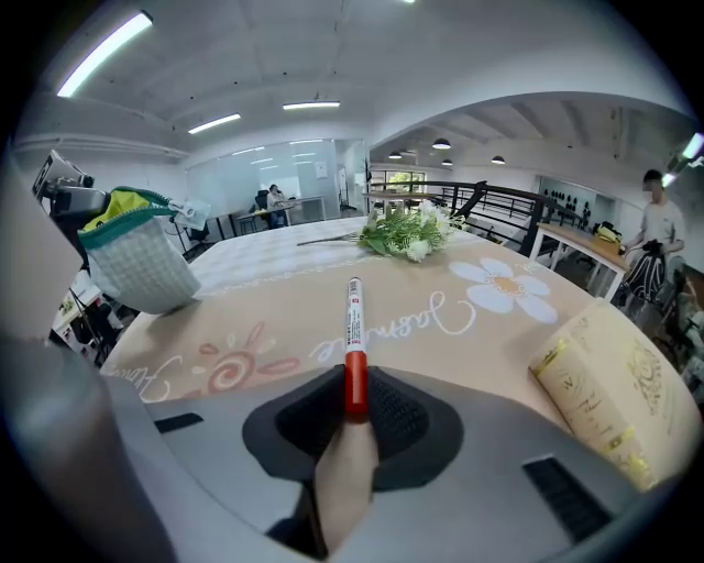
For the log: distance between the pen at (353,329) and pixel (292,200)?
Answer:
~4.799 metres
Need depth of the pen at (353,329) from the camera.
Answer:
~0.140 metres
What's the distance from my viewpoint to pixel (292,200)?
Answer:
~3.999 metres
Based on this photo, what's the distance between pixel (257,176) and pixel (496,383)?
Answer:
~5.390 metres
